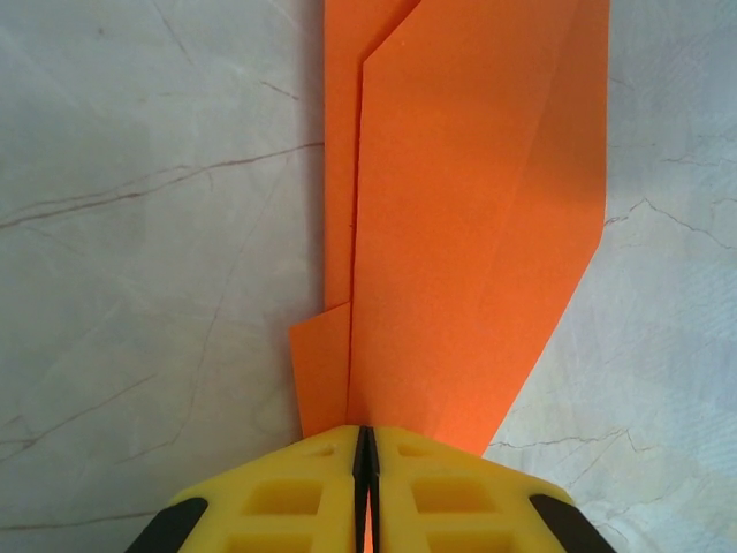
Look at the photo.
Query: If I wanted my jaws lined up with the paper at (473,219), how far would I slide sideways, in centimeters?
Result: Right: 2.4 centimeters.
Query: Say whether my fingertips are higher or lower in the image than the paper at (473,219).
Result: Lower.
